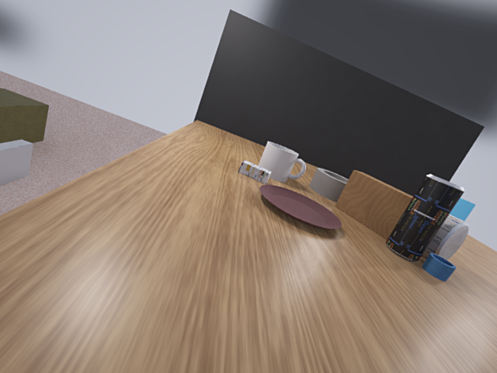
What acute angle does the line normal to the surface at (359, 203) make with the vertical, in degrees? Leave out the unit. 90
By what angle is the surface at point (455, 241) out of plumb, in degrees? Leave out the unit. 0
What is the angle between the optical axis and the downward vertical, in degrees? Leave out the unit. 74
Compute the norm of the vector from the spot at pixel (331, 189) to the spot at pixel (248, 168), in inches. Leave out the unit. 8.4
